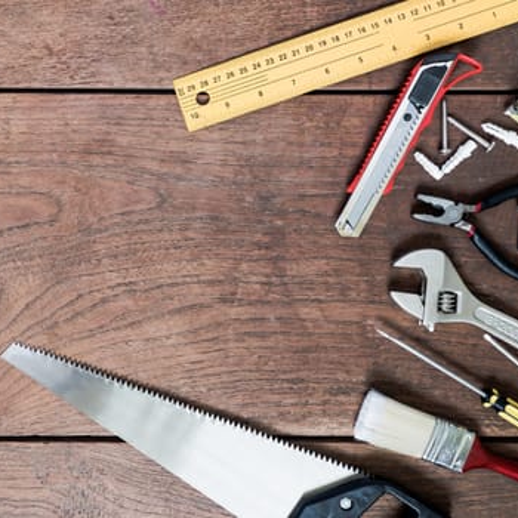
What is the depth value of the saw teeth @ <179, 404>? (in mm)
Maybe 847 millimetres.
How wide must the gripper open to fit around the screwdriver shaft @ <434, 363>? (in mm)
5 millimetres wide.
Edge to edge, how wide is the saw teeth @ <179, 404>? (in mm)
Maybe 4 millimetres.
How much does the screw @ <444, 130> measure along its longest side? (in mm)
Around 41 millimetres, longest side.
What would a ruler say the saw teeth @ <179, 404> is, lengthwise? (in mm)
Best guess, 268 millimetres.
Estimate the distance between the camera and the screw @ <444, 130>. (in mm)
Roughly 847 millimetres.
